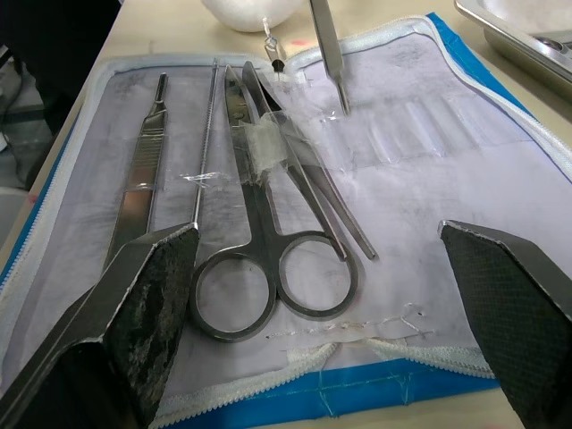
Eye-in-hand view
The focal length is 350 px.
Prompt: the point at (424, 412) vs the point at (327, 253), which is further away
Response: The farther one is the point at (327, 253).

Prompt: the point at (278, 398) vs the scissors at (268, 249), which is further away
Response: The farther one is the scissors at (268, 249).

Prompt: the point at (362, 315) vs the point at (110, 210), which is further away
Response: The farther one is the point at (110, 210).

Prompt: Depth of the point at (468, 245) from the viewer (metres)?
Response: Depth: 0.085m.

Prompt: I want to know how far the point at (132, 259) is from the camera. Use metres.
Response: Close to 0.069m.

